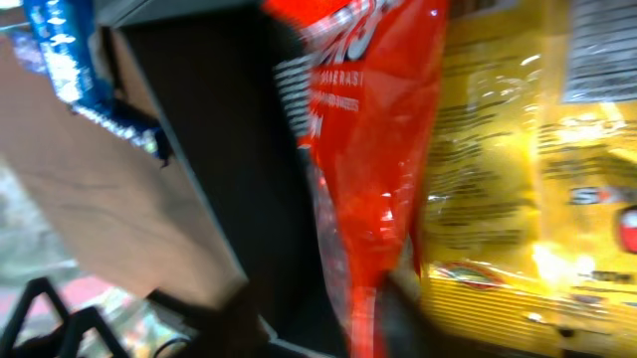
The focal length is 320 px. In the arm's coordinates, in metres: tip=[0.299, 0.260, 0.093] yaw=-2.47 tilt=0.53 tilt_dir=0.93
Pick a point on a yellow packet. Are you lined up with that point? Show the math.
Yellow packet: pixel (530, 213)
Spot straight below the gripper: (385, 193)
Offset right in the image ≈ 0.052 m
Offset up in the image ≈ 0.010 m (as if seen from straight overhead; perspective puts the point's pixel below the landing spot)
Image right, in the arm's axes = (cos(yaw), sin(yaw)) = (cos(-2.47), sin(-2.47)) = (-0.783, -0.622)
Image up, in the arm's axes = (-sin(yaw), cos(yaw)) = (0.622, -0.783)
Move = offset right * image right + offset up * image up = 0.052 * (-0.783, -0.622) + 0.010 * (0.622, -0.783) = (-0.034, -0.040) m
Goal = tip + move = (0.299, 0.260) + (-0.034, -0.040) = (0.265, 0.220) m
Length of the move = sqrt((-0.034)^2 + (-0.040)^2) = 0.052 m
Lined up (within 0.02 m)? 0.052 >= 0.02, so no
